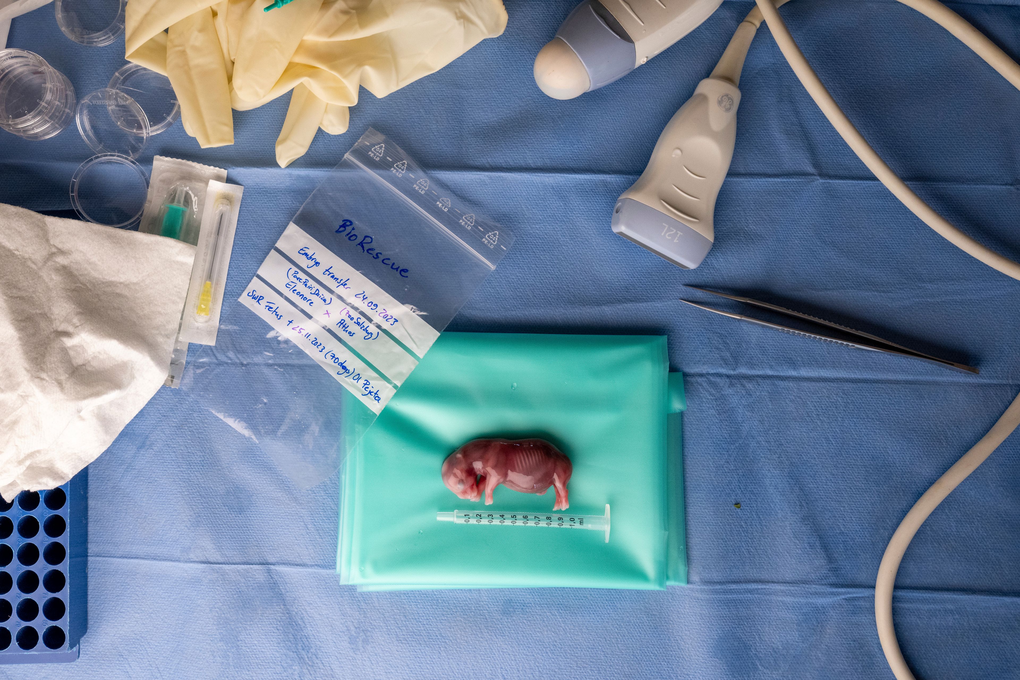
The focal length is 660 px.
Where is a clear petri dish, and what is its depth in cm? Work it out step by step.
Location: (109, 191)
Endpoints: (71, 178), (144, 202)
Apparent span = √((144 - 71)² + (202 - 178)²) = 77 px
True span ≈ 3.8 cm
Depth = focal length × true span / apparent span = 660 × 3.8 / 77 = 32.6 cm
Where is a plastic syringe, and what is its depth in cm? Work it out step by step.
Location: (529, 520)
Endpoints: (436, 516), (607, 524)
Apparent span = √((607 - 436)² + (524 - 516)²) = 171 px
True span ≈ 8.1 cm
Depth = focal length × true span / apparent span = 660 × 8.1 / 171 = 31.3 cm
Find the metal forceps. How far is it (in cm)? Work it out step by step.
Location: (825, 331)
Endpoints: (680, 300), (976, 372)
Apparent span = √((976 - 680)² + (372 - 300)²) = 305 px
True span ≈ 14.7 cm
Depth = focal length × true span / apparent span = 660 × 14.7 / 305 = 31.8 cm
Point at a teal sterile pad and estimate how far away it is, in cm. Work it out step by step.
Location: (523, 403)
Endpoints: (340, 507), (679, 431)
Apparent span = √((679 - 340)² + (507 - 431)²) = 347 px
True span ≈ 16.7 cm
Depth = focal length × true span / apparent span = 660 × 16.7 / 347 = 31.8 cm
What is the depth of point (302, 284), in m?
0.324
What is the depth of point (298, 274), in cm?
32.4
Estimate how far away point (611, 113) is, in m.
0.328
